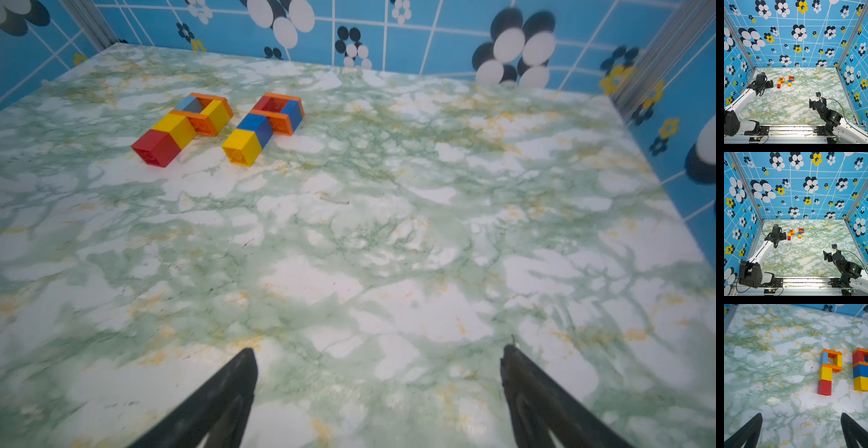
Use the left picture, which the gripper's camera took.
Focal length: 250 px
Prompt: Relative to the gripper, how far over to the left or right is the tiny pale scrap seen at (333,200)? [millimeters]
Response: Just about 59 millimeters left.

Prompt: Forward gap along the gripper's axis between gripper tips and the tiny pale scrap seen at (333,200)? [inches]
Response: About 10.1 inches.

